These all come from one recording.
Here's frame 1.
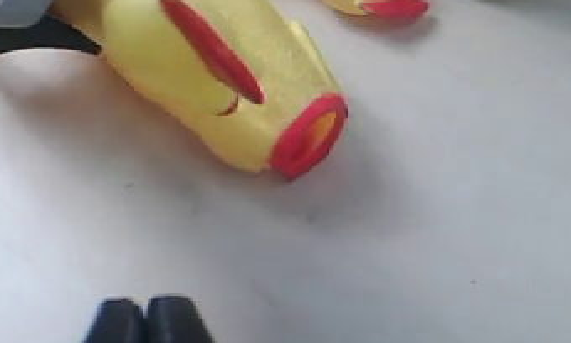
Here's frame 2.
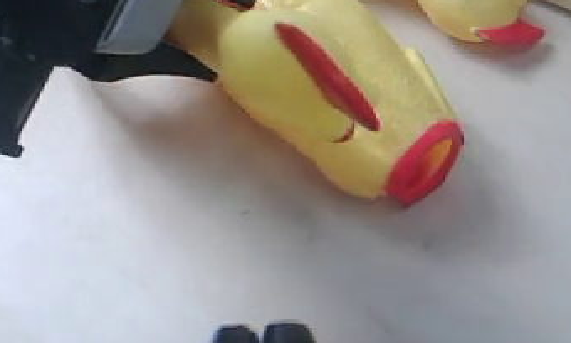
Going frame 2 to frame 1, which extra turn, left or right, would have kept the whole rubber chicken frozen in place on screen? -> Left.
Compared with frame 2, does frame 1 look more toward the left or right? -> Right.
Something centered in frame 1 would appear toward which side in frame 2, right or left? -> Right.
